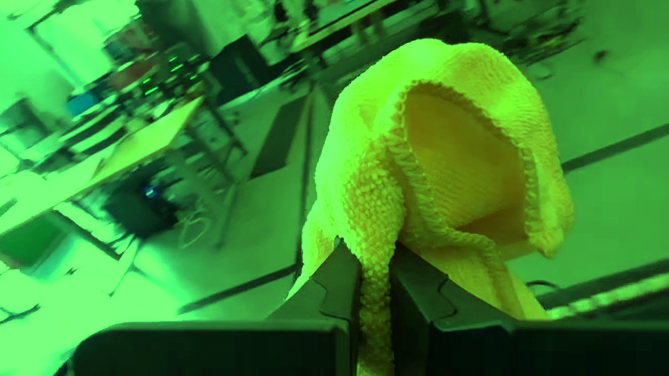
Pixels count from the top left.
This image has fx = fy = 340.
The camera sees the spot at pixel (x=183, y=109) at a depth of two hundred fifty-two centimetres.
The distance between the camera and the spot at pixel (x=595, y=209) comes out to one hundred forty-five centimetres.
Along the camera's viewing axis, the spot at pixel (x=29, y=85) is three hundred fifty-one centimetres out.
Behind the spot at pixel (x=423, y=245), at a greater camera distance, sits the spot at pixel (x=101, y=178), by two hundred five centimetres.
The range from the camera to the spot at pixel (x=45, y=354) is two hundred forty-eight centimetres.
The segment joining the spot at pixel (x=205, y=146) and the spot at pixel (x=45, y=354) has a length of one hundred ninety-four centimetres.
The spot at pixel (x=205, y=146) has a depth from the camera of two hundred ninety-two centimetres.
